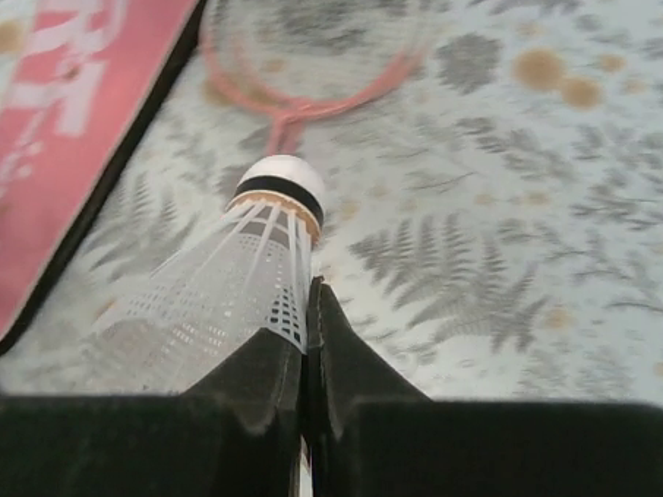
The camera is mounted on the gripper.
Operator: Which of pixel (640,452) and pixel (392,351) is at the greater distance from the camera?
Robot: Pixel (392,351)
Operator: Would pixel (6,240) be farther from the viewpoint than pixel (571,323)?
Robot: Yep
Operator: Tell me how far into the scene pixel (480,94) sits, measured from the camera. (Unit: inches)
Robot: 19.5 inches
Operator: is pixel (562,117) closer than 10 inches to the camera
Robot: Nope
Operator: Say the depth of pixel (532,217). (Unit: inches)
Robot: 18.1 inches
